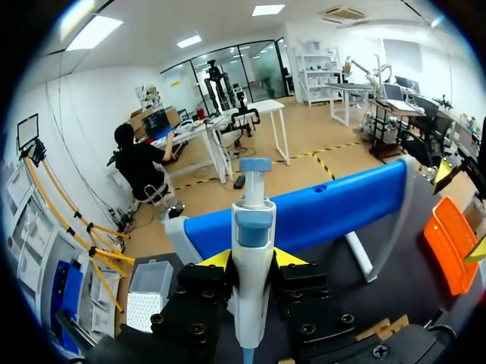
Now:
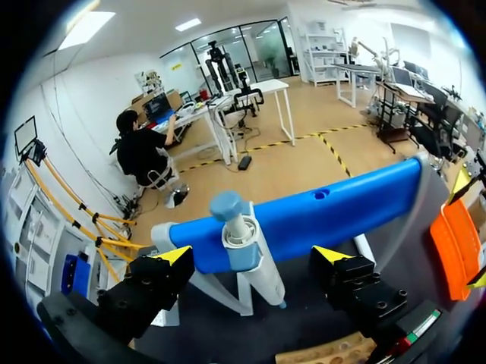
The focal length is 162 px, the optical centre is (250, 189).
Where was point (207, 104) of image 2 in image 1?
[205, 122]
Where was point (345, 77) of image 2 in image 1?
[339, 96]
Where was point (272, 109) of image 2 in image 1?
[268, 129]
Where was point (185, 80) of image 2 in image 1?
[183, 98]
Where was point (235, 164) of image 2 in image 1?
[230, 182]
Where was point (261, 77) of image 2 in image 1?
[257, 98]
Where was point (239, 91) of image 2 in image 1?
[236, 110]
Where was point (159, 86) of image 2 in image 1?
[157, 101]
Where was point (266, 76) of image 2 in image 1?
[262, 97]
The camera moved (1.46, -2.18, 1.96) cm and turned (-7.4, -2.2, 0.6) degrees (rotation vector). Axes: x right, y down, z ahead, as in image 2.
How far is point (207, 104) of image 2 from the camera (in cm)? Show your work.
In image 1: (205, 122)
Lens distortion: too large to triangulate
Depth by eye ≈ 140.0 cm
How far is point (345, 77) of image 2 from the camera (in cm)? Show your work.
In image 1: (339, 96)
Lens distortion: too large to triangulate
Depth by eye ≈ 306.7 cm
